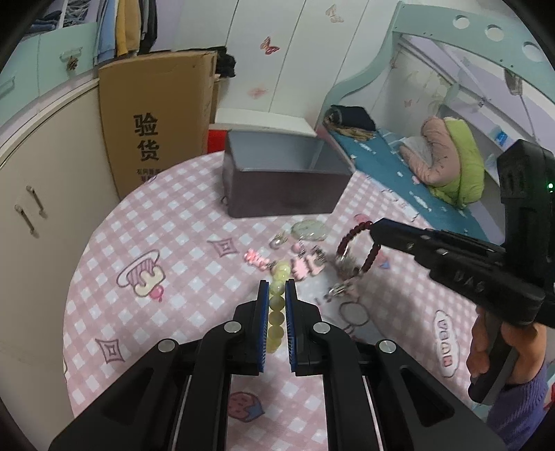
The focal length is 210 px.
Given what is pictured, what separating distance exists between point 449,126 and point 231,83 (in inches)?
60.81

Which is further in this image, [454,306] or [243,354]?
[454,306]

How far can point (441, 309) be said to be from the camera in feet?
0.74

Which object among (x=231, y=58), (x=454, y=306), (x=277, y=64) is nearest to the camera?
(x=454, y=306)

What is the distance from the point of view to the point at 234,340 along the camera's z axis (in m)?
0.07

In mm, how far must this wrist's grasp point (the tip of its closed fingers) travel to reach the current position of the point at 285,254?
99

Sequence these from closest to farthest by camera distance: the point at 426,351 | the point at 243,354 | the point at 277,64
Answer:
the point at 243,354 < the point at 426,351 < the point at 277,64

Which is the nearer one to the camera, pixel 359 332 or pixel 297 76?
pixel 359 332

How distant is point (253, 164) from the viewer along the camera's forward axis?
0.982ft

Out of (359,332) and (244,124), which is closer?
(359,332)

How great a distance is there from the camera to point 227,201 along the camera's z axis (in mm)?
246

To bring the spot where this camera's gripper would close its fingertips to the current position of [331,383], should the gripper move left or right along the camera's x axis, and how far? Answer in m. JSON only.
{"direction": "right", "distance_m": 0.016}

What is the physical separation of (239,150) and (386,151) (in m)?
1.47

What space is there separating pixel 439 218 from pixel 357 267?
1.13 metres

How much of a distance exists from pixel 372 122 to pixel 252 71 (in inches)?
35.34

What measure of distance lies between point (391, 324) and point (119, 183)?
1133mm

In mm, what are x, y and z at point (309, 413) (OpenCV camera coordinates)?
(25, 149, 128)

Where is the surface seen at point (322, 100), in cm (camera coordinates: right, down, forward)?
(32.6, -98.0, 135.5)

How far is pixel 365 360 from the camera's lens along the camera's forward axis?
65mm

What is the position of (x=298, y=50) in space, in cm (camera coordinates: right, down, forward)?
(12.7, -120.0, 102.9)

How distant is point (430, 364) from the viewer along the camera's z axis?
169 millimetres

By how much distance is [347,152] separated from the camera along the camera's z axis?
1.16 m

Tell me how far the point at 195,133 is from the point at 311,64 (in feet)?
3.32

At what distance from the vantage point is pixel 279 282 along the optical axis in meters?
0.13

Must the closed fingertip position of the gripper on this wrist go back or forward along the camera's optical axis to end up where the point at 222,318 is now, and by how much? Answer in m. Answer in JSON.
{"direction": "forward", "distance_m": 0.038}

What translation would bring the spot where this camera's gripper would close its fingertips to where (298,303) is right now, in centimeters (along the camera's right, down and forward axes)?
(0.9, -0.2, -3.5)

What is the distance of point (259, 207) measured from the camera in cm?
24.1
